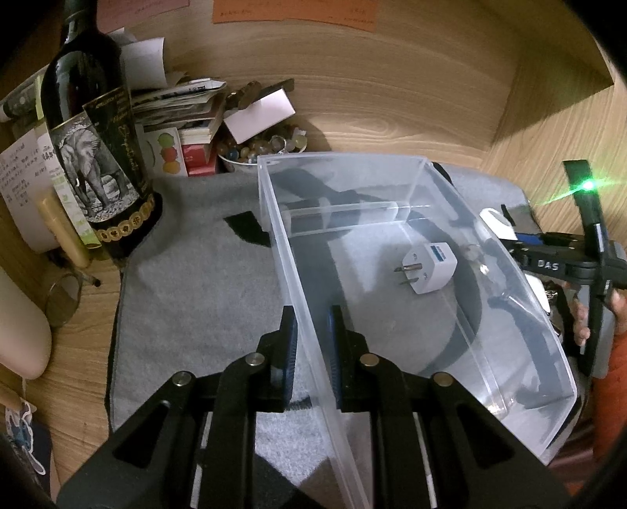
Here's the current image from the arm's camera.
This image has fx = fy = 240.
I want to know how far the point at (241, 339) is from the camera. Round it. roughly 16 centimeters
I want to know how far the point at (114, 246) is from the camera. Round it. roughly 15 centimeters
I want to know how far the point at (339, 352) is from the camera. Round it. roughly 8 centimeters
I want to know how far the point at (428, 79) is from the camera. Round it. roughly 27 centimeters
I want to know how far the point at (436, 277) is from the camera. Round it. roughly 18 centimeters
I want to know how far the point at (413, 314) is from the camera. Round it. roughly 18 centimeters
